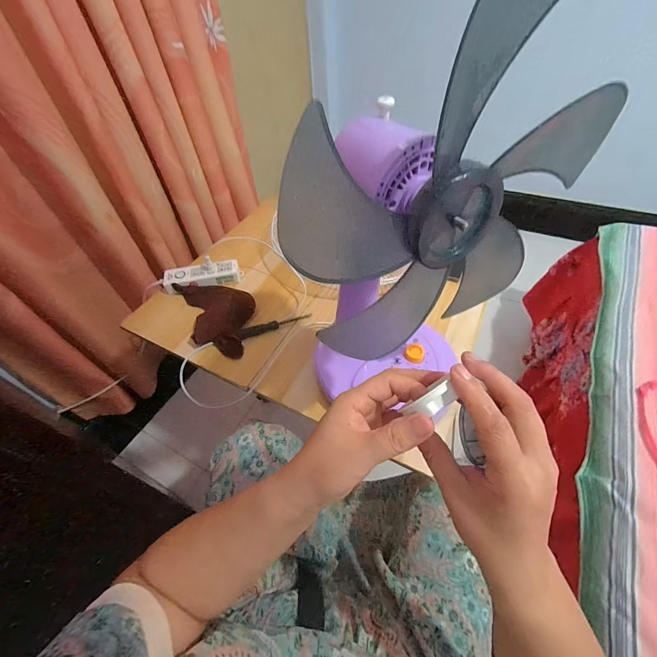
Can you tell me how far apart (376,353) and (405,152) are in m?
0.20

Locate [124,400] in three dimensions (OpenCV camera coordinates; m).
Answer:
(-0.679, 0.240, 1.028)

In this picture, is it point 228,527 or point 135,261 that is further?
point 135,261

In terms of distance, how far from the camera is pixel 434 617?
403 millimetres

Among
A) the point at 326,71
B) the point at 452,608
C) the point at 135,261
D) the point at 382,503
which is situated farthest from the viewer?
the point at 326,71

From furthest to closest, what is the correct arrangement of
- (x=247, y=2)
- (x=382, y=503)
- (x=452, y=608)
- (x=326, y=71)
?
1. (x=326, y=71)
2. (x=247, y=2)
3. (x=382, y=503)
4. (x=452, y=608)

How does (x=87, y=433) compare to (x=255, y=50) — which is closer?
(x=87, y=433)

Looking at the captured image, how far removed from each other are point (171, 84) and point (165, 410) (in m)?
0.97

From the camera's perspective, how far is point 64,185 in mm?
679

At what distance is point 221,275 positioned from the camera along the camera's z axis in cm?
73.7

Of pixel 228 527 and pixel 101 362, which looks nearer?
pixel 228 527

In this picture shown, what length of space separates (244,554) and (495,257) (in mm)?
388

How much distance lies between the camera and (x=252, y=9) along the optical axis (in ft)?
4.16

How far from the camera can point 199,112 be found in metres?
0.86

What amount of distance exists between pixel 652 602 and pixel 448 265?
512 millimetres

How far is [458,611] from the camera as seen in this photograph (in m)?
0.41

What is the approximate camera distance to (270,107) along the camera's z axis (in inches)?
61.14

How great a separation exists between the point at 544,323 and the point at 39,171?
145.1 centimetres

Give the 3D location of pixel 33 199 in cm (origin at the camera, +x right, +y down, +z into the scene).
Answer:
(-68.5, -29.8, 72.1)

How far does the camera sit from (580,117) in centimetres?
169.7

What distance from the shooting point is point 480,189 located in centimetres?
27.6

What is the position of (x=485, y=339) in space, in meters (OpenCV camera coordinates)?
(0.618, 0.045, 1.263)

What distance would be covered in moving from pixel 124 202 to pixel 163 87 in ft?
0.96
